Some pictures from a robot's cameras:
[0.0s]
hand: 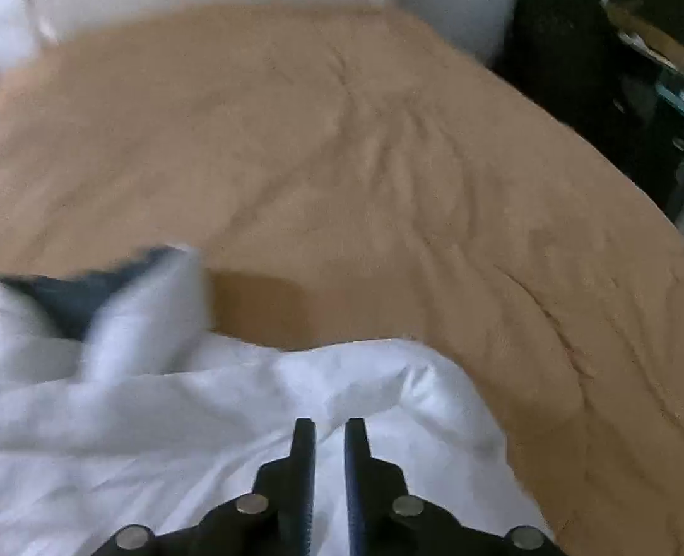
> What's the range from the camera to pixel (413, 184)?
16.6 inches
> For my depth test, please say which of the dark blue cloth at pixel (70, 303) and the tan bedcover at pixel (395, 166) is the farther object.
The tan bedcover
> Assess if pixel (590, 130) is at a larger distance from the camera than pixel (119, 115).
Yes
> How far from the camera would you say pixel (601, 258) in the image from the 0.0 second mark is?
14.2 inches
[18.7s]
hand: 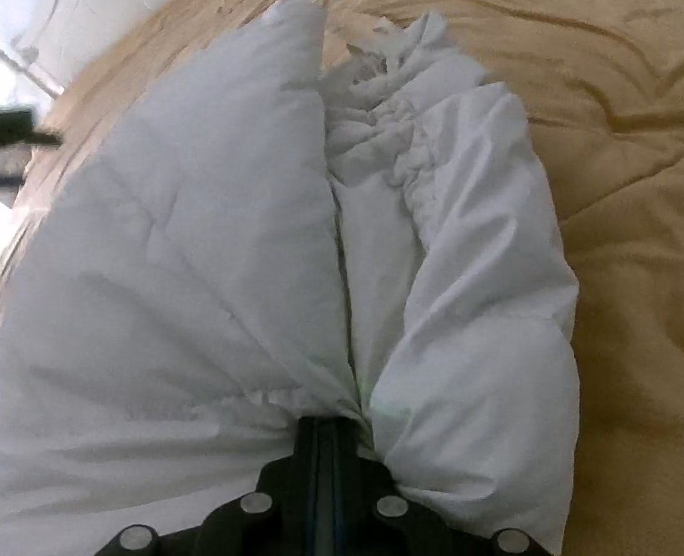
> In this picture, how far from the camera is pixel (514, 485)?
2.9 inches
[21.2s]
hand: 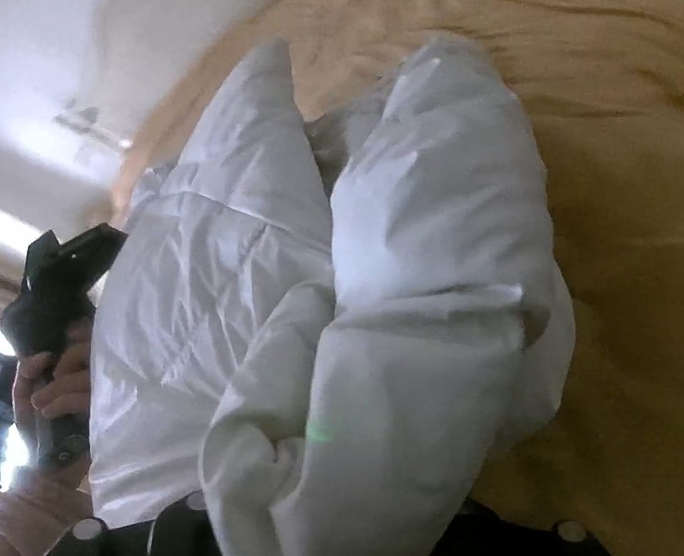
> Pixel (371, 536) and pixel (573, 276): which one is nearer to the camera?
Pixel (371, 536)
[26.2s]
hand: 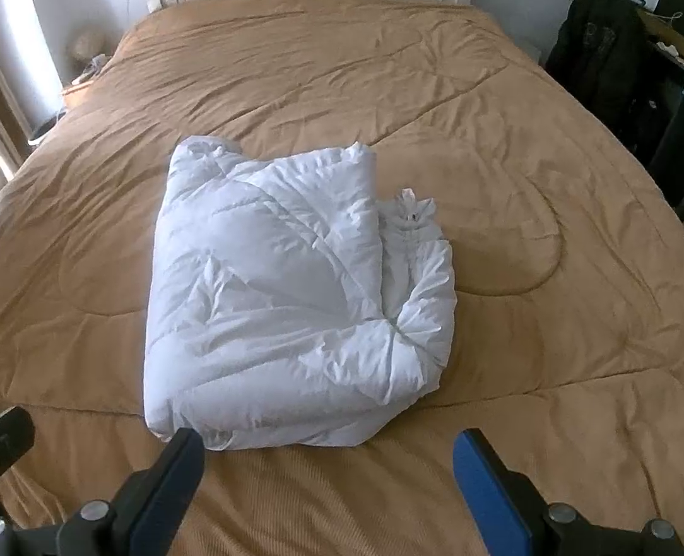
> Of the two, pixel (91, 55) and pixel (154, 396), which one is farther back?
Pixel (91, 55)
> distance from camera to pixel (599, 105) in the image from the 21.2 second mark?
9.0 inches
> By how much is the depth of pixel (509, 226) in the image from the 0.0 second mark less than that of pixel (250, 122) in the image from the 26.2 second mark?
15.6 inches
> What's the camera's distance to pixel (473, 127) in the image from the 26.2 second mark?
29.8 inches
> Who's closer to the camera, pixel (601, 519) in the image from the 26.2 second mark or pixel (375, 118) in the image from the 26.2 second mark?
Pixel (601, 519) in the image from the 26.2 second mark
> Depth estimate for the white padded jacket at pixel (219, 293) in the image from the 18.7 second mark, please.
5.1 inches
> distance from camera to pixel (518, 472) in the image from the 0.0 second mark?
8.7 inches
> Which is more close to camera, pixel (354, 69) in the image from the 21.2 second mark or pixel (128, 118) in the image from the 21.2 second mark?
Pixel (354, 69) in the image from the 21.2 second mark
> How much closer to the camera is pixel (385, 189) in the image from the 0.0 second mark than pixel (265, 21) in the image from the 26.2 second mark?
35.6 inches
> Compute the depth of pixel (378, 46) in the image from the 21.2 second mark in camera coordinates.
19.5 inches
